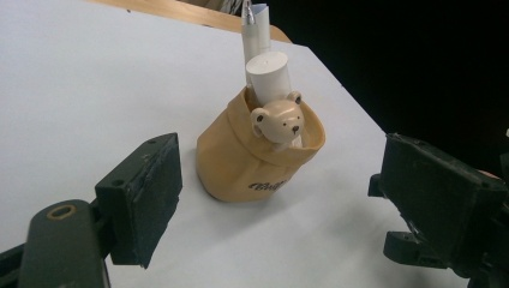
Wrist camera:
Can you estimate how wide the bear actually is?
3.1 centimeters.

